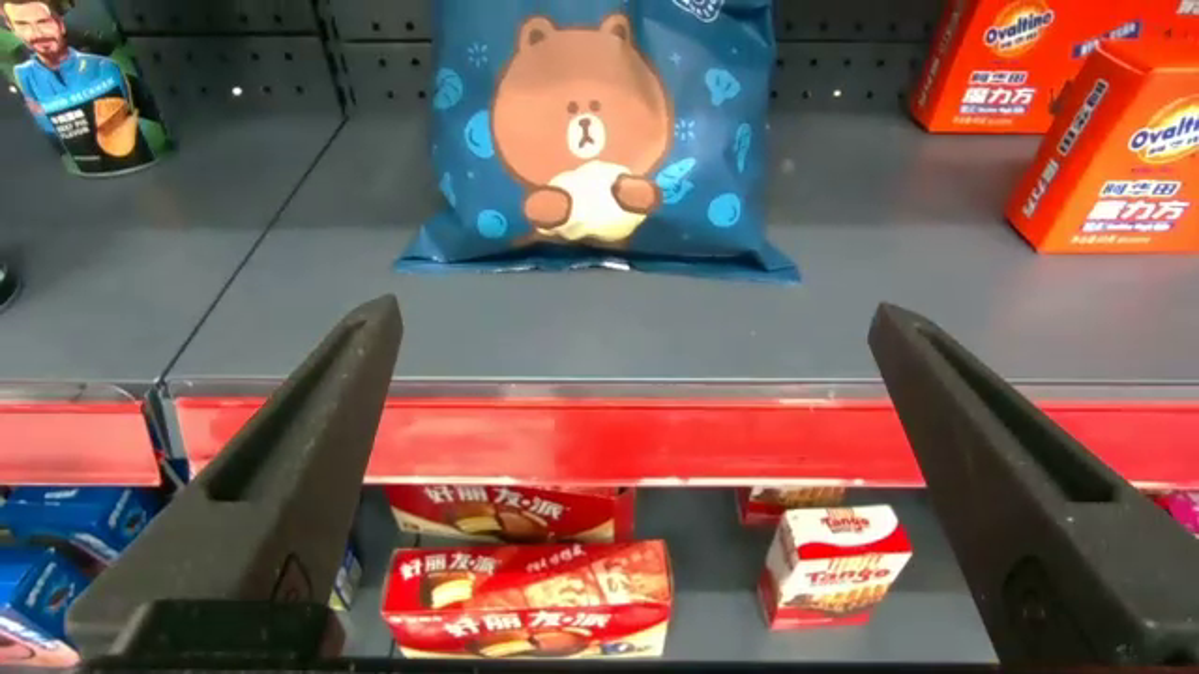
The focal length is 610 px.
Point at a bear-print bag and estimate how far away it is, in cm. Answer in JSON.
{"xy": [602, 94], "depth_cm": 27.7}
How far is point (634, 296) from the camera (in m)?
0.312
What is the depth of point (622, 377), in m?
0.271
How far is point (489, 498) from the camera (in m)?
0.582
